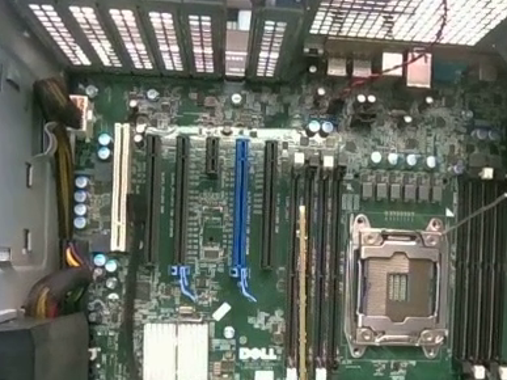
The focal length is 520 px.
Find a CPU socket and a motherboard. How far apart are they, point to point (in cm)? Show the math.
CPU socket: pixel (398, 269), depth ≈ 37.5 cm
Motherboard: pixel (320, 220), depth ≈ 37.0 cm
Offset in the image plane ≈ 6.7 cm
Depth offset = 37.5 − 37.0 = 0.5 cm
Total distance = √(offset in the image plane² + depth offset²) = √(6.7² + 0.5²) = 6.7 cm
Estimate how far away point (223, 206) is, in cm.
36.6
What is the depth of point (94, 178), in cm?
35.3
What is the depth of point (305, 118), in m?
0.37
